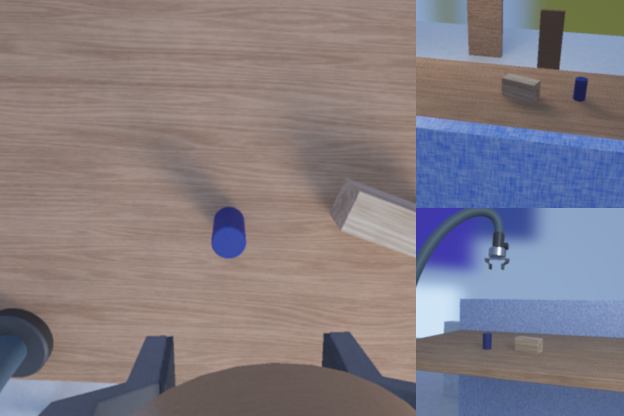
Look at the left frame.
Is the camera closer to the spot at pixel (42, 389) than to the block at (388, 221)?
no

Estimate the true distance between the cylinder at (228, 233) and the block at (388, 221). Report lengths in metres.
0.159 meters

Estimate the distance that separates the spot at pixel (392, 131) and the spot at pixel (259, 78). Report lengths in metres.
0.152 meters

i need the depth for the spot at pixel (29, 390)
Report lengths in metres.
1.606 meters

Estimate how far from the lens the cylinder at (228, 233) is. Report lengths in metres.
0.412 meters

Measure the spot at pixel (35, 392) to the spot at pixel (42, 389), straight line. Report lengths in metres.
0.031 meters

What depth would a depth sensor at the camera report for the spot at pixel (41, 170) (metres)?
0.468 meters

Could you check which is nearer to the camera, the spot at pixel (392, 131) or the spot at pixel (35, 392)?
the spot at pixel (392, 131)

